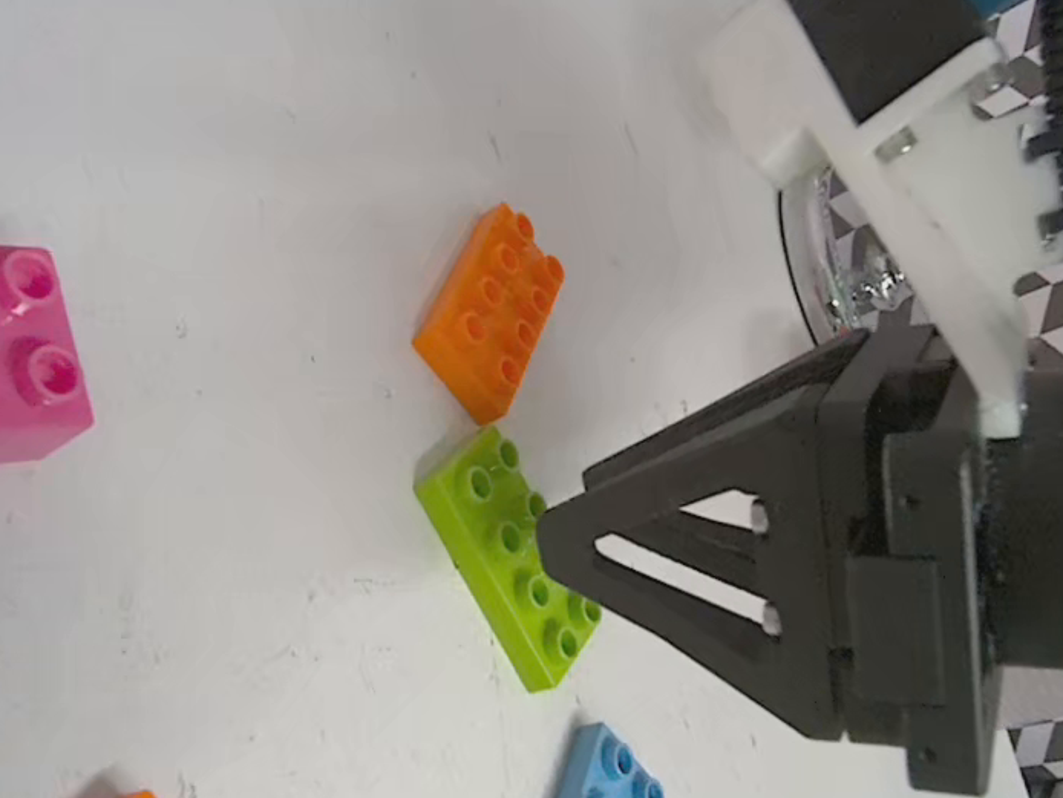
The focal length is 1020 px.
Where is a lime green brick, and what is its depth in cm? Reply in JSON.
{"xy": [477, 498], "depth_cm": 27.2}
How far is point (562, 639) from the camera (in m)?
0.282
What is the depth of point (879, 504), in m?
0.192
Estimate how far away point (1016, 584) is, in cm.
18.8
